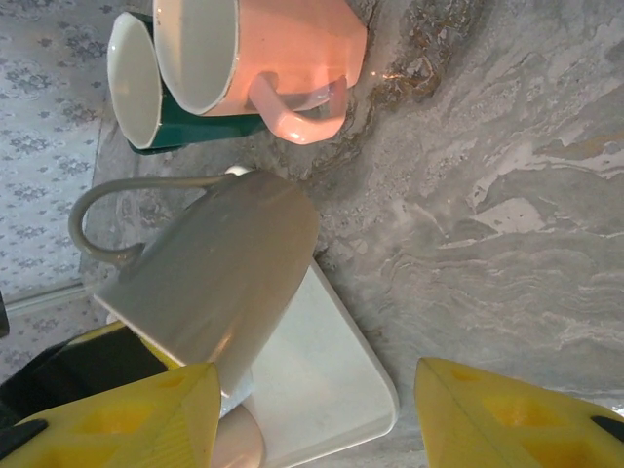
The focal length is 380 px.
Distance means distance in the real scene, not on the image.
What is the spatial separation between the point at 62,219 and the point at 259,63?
74.4cm

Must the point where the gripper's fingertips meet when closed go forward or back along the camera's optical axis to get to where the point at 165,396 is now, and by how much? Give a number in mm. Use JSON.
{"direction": "back", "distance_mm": 21}

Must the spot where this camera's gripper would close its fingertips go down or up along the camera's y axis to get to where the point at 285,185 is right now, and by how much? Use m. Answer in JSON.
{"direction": "up", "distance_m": 0.062}

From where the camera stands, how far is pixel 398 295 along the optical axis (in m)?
0.275

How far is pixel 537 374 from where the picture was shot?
0.715 feet

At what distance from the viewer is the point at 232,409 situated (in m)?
0.466

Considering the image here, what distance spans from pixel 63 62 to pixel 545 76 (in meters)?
0.574

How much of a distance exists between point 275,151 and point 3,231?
0.649m

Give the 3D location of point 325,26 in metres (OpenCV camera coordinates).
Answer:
(0.006, -0.111, 0.203)

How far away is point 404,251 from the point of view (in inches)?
10.39

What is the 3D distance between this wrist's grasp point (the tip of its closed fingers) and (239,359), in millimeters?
88

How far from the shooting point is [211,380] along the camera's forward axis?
88 millimetres

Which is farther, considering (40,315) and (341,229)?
(40,315)

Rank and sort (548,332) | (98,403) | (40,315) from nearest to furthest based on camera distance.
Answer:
(98,403)
(548,332)
(40,315)

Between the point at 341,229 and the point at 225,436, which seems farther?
the point at 225,436

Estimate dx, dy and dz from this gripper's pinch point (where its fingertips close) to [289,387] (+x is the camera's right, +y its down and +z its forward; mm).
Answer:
(-26, 123, 300)

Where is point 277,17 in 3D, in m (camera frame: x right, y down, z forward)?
(-0.017, -0.102, 0.178)

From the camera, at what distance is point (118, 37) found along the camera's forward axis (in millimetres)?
252

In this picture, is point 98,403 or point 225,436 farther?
point 225,436

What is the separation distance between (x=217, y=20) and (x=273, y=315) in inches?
6.15

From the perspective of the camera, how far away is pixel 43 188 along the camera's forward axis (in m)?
0.663

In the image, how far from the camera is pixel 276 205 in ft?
0.650

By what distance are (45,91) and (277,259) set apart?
535mm

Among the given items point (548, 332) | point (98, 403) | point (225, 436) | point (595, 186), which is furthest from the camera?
point (225, 436)

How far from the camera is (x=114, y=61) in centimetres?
26.3

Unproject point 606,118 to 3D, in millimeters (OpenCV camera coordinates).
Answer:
(134, -53, 173)

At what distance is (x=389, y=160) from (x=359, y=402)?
0.204 metres
